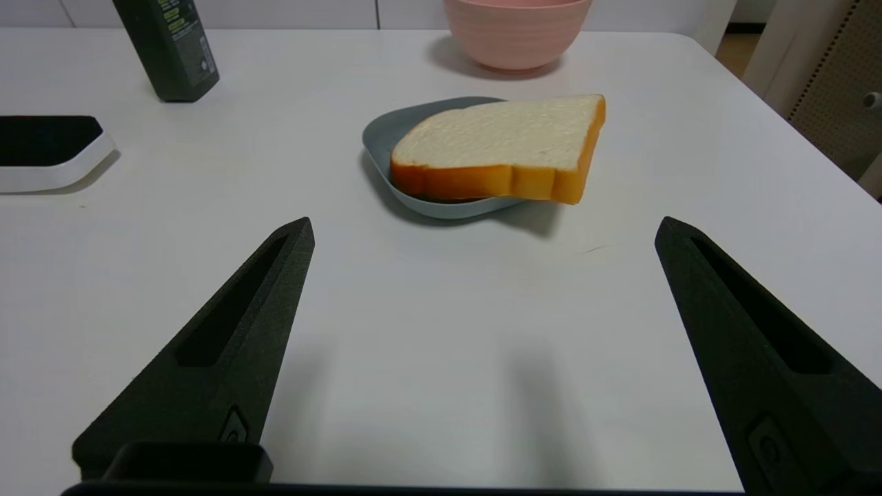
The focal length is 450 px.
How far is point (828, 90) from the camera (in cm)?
119.0
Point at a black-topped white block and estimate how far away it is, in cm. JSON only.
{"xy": [48, 147], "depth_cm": 30.7}
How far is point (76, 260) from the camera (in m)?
0.264
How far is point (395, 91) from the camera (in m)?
0.436
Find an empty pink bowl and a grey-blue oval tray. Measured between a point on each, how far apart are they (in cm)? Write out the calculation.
Empty pink bowl: pixel (517, 31), depth ≈ 40.6 cm
Grey-blue oval tray: pixel (385, 130), depth ≈ 33.4 cm
Gap in the image plane ≈ 15.6 cm
Depth gap = 40.6 − 33.4 = 7.2 cm
Straight-line distance = √(gap in the image plane² + depth gap²) = √(15.6² + 7.2²) = 17.2 cm
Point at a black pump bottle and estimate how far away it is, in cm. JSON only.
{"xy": [168, 48], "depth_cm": 38.1}
